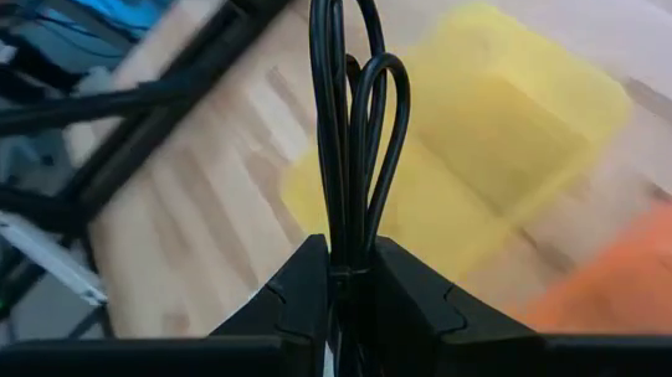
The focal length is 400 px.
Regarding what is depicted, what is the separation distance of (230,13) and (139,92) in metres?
0.138

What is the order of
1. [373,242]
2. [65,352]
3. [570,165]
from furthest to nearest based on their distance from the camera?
[570,165]
[373,242]
[65,352]

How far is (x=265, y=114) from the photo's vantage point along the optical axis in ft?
1.369

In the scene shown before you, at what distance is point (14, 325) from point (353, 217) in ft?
2.150

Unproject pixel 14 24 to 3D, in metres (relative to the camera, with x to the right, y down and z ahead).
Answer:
(-1.032, -0.528, 1.232)

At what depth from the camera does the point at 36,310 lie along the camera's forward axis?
51.8cm

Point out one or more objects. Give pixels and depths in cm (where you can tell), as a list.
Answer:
- yellow bin (504, 128): 29.9 cm
- looped black cable (344, 114)

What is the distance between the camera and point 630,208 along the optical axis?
0.251 metres

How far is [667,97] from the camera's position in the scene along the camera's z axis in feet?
0.851

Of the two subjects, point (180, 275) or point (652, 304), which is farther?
point (180, 275)

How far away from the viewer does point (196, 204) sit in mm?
428

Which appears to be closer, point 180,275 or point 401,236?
point 401,236

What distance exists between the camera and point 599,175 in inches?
10.38

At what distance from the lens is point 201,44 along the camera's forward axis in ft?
1.548

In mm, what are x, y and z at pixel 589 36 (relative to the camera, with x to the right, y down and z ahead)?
(177, -107, 291)

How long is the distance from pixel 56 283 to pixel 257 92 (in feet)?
1.231

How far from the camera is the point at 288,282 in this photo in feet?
0.250

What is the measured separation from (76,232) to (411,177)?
1.446ft
